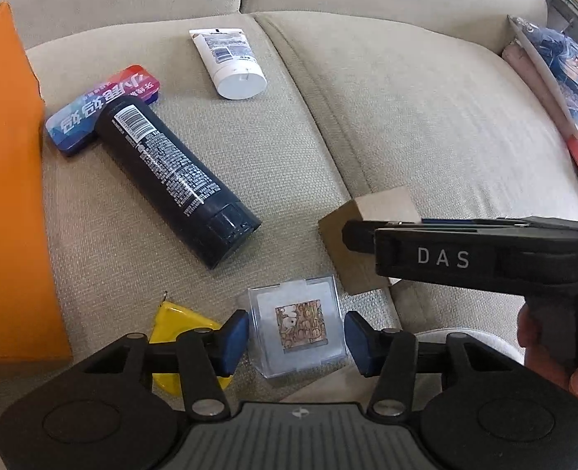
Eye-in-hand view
Q1. Work out whether the spot at pixel (199, 59) or the spot at pixel (305, 316) is the more distant one. Reply in plain English.
A1. The spot at pixel (199, 59), by depth.

Q2. Please estimate how far the spot at pixel (328, 35) lies from the spot at pixel (365, 323). Reply in plain English.
A2. Close to 0.353 m.

Q3. At what distance from the camera does the spot at pixel (198, 53) appear? Reply in plain English.
A3. It's 0.255 m away.

